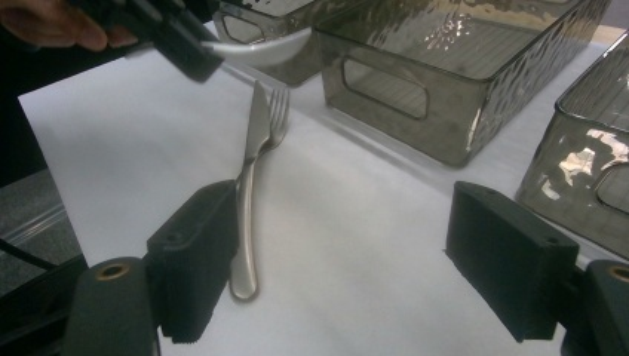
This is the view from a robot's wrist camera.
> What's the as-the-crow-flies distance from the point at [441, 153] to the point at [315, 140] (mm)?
107 mm
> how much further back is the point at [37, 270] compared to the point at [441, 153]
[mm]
737 mm
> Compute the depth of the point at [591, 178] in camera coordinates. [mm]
169 mm
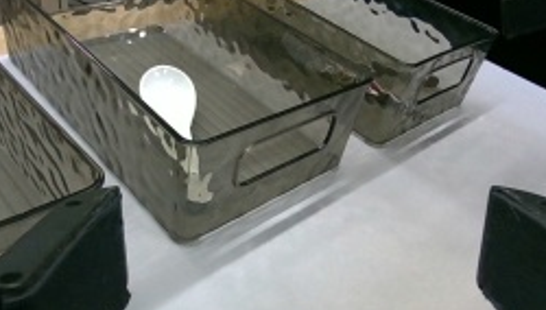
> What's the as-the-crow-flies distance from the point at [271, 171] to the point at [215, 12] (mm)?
188 mm
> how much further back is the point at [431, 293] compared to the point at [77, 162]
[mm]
66 mm
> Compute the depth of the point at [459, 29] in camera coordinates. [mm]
463 mm
